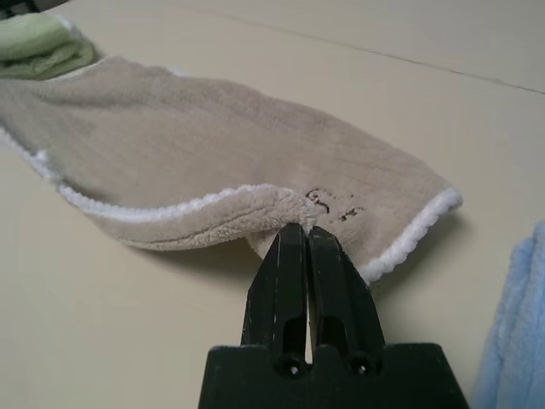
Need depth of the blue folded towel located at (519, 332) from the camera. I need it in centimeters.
approx. 15.0 cm

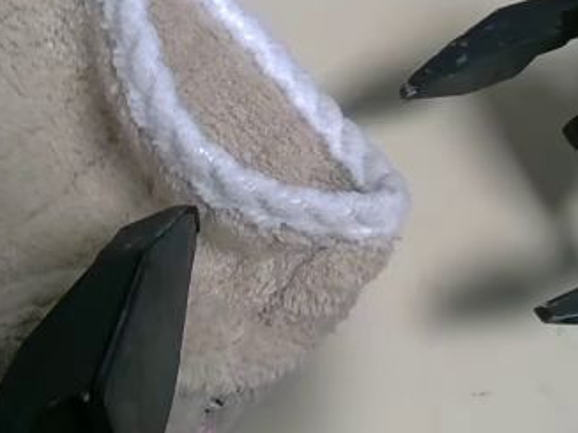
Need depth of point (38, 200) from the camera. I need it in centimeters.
approx. 13.9 cm

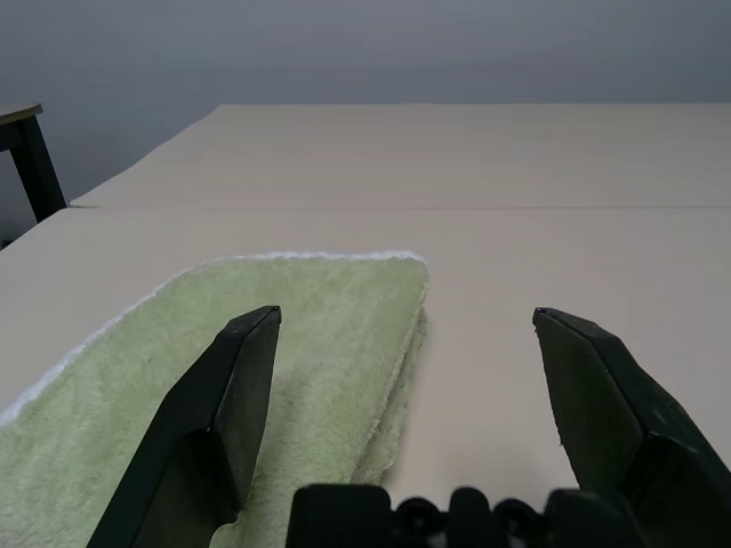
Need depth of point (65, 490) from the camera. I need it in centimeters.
approx. 13.6 cm

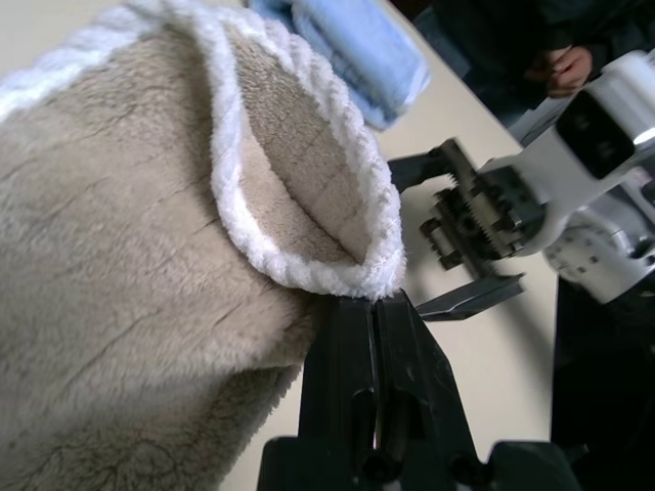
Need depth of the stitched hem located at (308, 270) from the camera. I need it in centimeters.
approx. 15.7 cm

